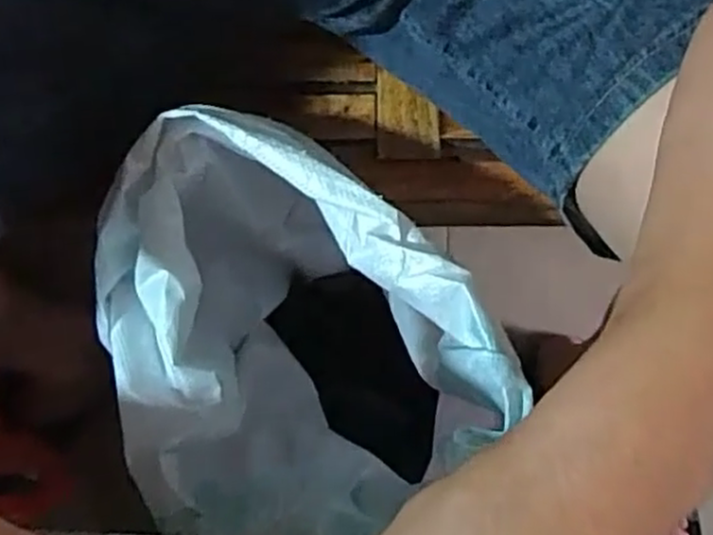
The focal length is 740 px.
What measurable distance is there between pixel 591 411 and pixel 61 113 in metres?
0.348

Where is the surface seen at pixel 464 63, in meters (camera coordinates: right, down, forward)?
(0.064, -0.121, 0.431)

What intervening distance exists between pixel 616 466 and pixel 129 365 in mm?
358

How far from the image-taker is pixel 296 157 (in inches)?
16.48

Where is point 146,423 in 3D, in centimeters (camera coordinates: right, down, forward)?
(-13.4, 9.9, 48.9)

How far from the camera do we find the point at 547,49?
0.373m

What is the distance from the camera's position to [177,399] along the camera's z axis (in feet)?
1.607

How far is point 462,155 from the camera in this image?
556 millimetres

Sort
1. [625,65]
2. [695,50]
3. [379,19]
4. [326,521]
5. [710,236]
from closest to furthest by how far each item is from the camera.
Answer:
[710,236], [695,50], [625,65], [326,521], [379,19]

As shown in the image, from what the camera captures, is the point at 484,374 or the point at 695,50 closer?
the point at 695,50

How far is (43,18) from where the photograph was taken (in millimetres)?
418

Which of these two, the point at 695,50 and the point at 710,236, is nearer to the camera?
the point at 710,236

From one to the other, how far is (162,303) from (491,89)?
24.9cm

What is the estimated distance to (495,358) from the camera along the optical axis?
0.380m

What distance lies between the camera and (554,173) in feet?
1.276

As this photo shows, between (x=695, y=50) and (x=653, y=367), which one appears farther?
(x=695, y=50)

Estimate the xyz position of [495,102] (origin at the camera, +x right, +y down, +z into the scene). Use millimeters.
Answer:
(81, -96, 423)

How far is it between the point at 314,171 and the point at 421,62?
0.117 meters

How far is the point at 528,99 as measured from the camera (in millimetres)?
392

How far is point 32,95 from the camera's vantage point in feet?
1.379

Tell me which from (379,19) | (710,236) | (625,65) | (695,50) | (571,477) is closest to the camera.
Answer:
(571,477)

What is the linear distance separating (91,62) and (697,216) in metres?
0.349

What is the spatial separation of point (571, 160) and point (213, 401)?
0.272 m
